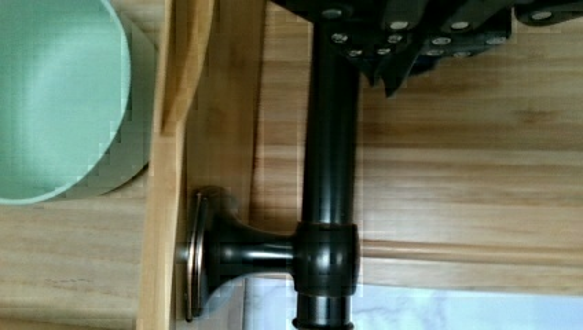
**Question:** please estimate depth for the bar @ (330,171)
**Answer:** 17.4cm

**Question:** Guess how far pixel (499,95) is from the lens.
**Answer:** 23.4cm

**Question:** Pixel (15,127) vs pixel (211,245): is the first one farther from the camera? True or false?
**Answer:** True

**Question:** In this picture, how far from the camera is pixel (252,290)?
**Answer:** 25.8cm

